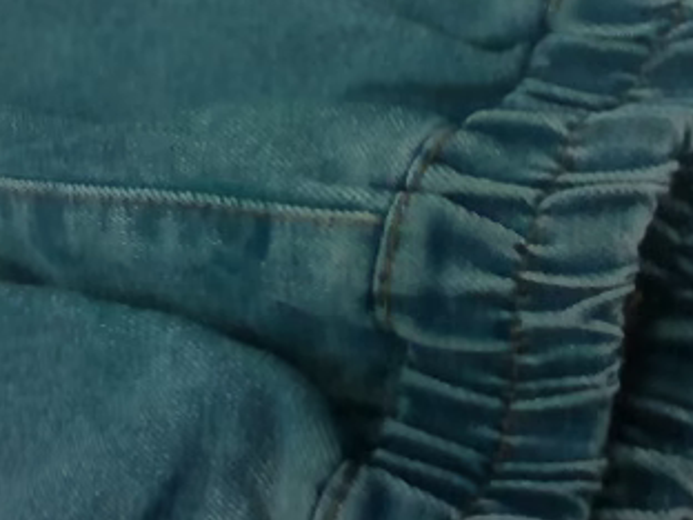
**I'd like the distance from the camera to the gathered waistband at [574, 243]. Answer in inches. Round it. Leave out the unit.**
8

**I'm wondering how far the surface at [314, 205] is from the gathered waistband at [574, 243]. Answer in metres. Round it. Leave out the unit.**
0.05

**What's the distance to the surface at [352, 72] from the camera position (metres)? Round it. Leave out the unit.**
0.26

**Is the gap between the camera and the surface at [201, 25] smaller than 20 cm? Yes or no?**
No.

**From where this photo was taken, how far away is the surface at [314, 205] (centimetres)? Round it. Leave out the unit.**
24

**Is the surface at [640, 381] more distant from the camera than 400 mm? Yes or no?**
No.

